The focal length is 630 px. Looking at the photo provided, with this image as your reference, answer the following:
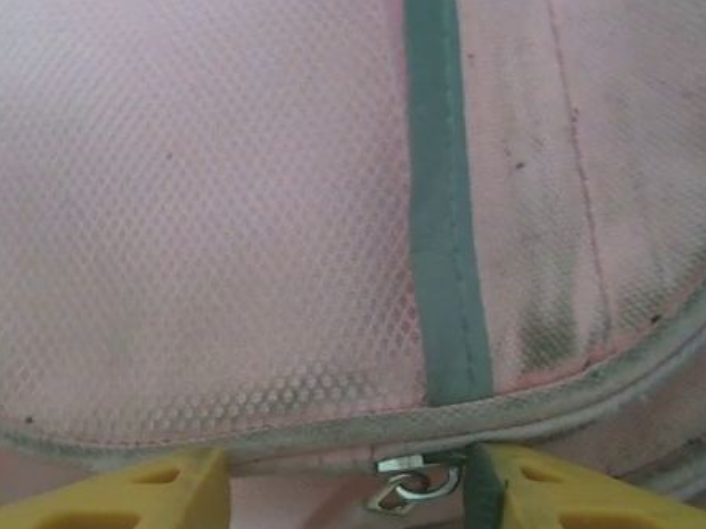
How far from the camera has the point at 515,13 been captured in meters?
0.102

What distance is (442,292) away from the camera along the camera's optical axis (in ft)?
0.327

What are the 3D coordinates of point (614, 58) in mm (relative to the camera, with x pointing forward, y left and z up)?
(104, -44, 34)

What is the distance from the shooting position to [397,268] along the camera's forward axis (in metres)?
0.103

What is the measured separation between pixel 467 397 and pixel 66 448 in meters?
0.068

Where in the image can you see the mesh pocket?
[177, 188]

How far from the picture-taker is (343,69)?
0.343ft

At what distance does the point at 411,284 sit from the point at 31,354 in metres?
0.067

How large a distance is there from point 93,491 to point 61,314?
0.139 feet

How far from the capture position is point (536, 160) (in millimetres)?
101

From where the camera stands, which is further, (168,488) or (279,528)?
(279,528)

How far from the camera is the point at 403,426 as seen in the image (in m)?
0.098

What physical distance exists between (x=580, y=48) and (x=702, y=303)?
45 millimetres

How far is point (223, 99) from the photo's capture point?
0.353 feet

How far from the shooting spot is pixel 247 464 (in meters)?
0.097

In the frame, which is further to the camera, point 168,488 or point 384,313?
point 384,313

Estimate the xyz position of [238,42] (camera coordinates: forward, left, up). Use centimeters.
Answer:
(10.8, 2.0, 3.9)
